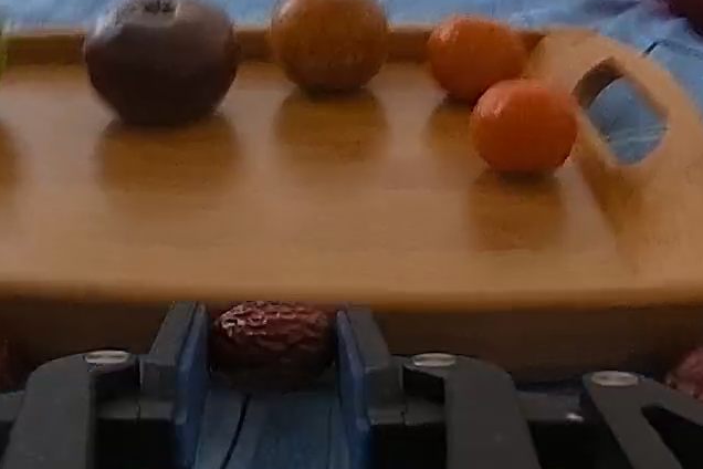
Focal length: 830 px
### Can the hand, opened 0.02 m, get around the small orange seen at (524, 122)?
Nope.

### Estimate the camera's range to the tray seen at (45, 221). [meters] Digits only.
0.261

